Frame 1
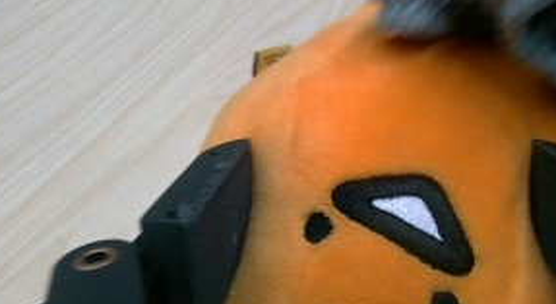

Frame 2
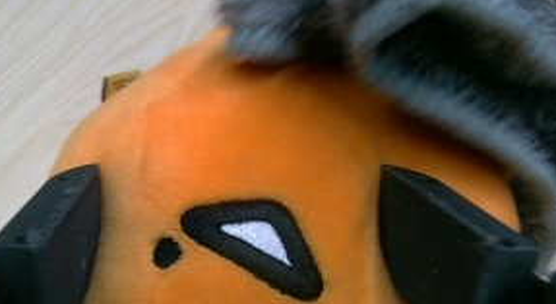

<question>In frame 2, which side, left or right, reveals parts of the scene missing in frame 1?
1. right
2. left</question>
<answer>1. right</answer>
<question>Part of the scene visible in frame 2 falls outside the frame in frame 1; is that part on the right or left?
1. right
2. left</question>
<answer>1. right</answer>
